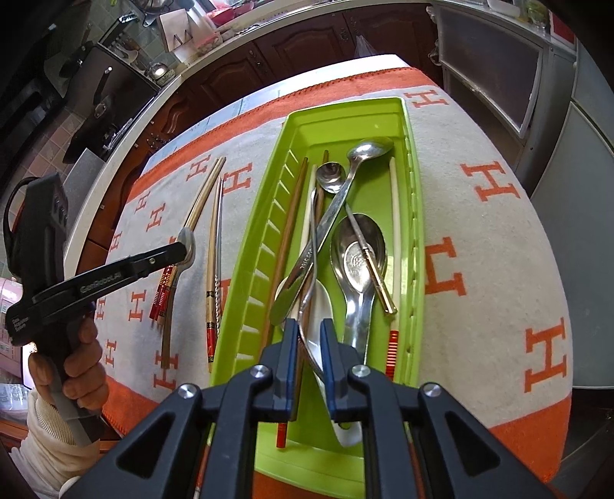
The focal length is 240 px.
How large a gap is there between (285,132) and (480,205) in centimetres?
18.8

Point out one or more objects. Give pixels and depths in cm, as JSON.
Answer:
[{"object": "green tray", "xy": [416, 230], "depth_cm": 12.4}]

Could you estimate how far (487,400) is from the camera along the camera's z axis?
0.328 feet

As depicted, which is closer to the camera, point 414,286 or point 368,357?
point 414,286

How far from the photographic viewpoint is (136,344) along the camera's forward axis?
23.7cm

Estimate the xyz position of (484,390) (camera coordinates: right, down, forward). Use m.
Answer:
(0.115, 0.082, 0.104)

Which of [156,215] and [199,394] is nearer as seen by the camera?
[199,394]

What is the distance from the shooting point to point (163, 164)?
1.348ft

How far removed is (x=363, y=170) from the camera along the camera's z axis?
0.658ft

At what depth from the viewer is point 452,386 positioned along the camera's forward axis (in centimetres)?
11.5

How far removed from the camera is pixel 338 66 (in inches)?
13.01

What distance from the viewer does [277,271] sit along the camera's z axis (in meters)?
0.186

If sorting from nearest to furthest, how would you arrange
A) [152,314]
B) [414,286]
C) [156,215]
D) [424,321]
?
[414,286], [424,321], [152,314], [156,215]

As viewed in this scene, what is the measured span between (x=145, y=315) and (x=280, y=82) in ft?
1.591

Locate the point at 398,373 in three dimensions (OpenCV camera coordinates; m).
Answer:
(0.057, 0.068, 0.128)

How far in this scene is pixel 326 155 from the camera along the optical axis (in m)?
0.222

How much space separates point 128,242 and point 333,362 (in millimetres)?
438

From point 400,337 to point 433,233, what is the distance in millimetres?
81
